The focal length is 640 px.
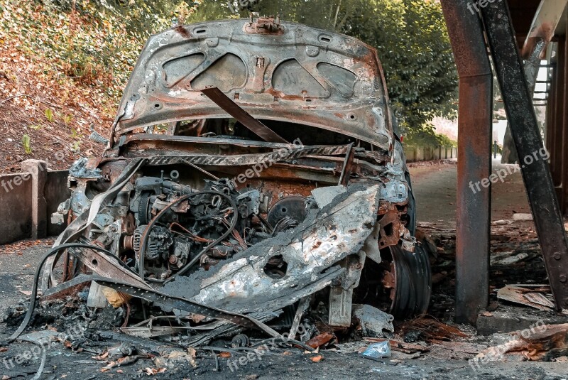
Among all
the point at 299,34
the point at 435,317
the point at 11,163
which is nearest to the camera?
the point at 435,317

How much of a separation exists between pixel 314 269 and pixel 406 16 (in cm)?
1536

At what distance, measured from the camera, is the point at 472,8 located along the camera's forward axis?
406 cm

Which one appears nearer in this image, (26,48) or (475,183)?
(475,183)

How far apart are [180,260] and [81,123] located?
8389 mm

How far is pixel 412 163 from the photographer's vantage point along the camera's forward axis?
902 inches

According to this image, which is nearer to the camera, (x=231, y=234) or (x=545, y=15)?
(x=231, y=234)

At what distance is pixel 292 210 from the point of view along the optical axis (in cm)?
445

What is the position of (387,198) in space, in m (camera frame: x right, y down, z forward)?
(0.63, 0.05, 3.94)

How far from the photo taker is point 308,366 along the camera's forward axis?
3.25 metres

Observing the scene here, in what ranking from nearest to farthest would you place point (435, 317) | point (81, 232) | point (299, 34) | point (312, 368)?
point (312, 368)
point (81, 232)
point (435, 317)
point (299, 34)

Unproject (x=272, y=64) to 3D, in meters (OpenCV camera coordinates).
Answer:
(-0.10, -1.06, 5.44)

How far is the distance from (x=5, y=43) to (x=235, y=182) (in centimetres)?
904

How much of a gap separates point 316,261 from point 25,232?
185 inches

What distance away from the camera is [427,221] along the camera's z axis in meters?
9.48

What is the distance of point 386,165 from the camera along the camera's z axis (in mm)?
4473

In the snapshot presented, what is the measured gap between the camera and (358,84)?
17.7ft

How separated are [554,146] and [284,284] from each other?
10.3m

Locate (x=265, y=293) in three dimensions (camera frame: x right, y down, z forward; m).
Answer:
(-0.10, 0.57, 3.57)

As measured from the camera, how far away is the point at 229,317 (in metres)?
3.39

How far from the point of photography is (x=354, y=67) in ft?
18.0

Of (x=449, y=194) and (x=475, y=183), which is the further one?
(x=449, y=194)

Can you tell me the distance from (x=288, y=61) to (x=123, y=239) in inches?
92.3
